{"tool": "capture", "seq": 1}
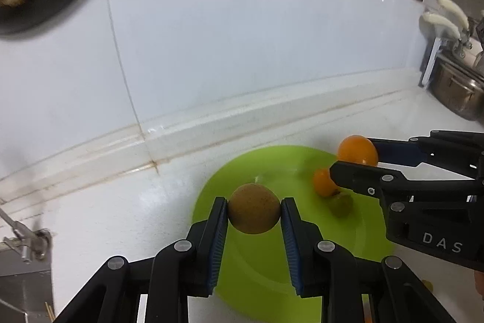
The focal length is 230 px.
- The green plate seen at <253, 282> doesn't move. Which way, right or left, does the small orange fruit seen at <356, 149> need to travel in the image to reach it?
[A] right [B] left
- [B] left
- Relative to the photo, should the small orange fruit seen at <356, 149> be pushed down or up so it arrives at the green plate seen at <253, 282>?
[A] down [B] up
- [A] down
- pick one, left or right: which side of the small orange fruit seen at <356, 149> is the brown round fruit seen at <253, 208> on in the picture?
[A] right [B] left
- [B] left
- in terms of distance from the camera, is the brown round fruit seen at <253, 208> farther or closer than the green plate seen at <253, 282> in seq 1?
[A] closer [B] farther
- [A] closer
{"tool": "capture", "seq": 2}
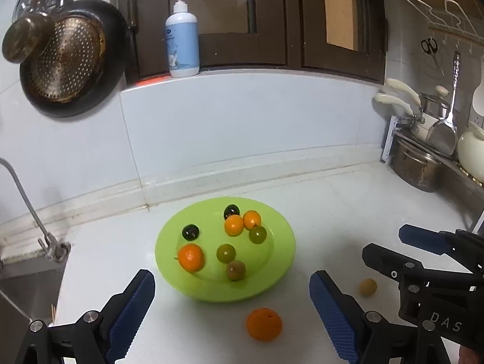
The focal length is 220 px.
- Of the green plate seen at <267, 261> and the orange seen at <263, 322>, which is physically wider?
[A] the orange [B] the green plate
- [B] the green plate
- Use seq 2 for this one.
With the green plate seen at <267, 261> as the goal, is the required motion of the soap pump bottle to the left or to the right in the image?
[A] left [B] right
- [B] right
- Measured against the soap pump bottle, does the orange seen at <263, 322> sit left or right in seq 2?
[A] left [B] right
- [B] right
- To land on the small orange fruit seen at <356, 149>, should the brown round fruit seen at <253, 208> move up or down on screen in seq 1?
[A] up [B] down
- [A] up
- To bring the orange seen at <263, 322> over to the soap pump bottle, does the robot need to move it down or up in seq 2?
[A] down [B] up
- [B] up
